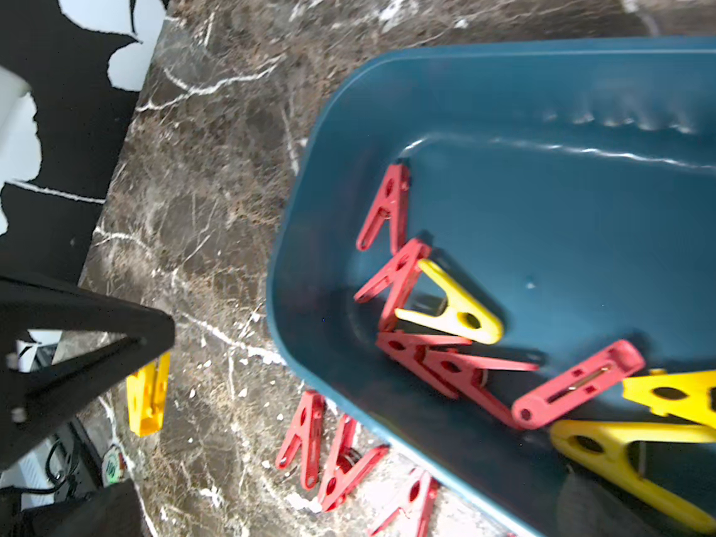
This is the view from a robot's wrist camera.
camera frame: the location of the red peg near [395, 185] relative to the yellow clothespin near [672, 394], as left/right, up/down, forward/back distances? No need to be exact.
left 4 inches; up 4 inches; forward 4 inches
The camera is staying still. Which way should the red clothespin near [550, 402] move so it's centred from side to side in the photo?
left
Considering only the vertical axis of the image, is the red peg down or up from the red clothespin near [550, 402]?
up
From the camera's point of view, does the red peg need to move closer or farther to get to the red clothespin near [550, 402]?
closer
